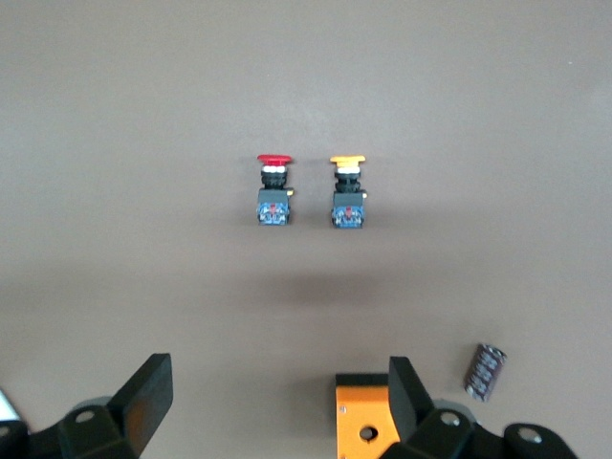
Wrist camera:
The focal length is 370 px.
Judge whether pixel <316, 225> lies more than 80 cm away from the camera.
No.

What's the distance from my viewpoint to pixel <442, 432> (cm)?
9.9 cm.

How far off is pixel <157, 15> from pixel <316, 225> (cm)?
29.6 cm.

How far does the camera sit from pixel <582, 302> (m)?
0.445 m.

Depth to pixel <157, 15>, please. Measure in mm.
410 mm.

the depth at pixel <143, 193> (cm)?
44.6 cm.

